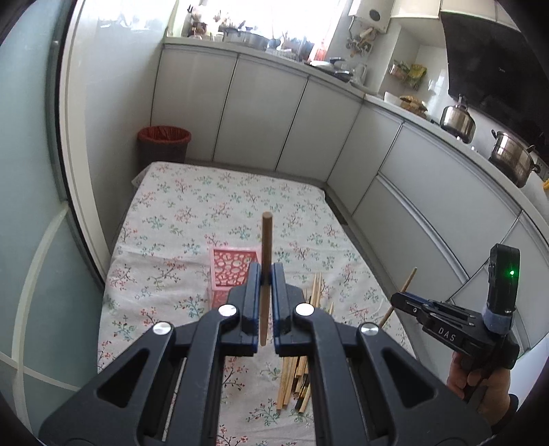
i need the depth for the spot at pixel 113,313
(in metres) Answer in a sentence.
The estimated depth of the spot at pixel 113,313 from the camera is 0.241 m.
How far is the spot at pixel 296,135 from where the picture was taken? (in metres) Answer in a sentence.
The depth of the spot at pixel 296,135 is 1.188 m.
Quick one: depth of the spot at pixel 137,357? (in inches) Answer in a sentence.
The distance from the camera to the spot at pixel 137,357 is 1.9 in.
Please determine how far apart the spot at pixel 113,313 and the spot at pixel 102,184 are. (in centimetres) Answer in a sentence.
In the real scene, the spot at pixel 113,313 and the spot at pixel 102,184 are separated by 48.9 cm, point to point.
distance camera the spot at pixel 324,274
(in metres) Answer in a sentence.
The spot at pixel 324,274 has a depth from the camera of 0.460 m.
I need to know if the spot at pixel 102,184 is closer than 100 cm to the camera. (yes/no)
yes
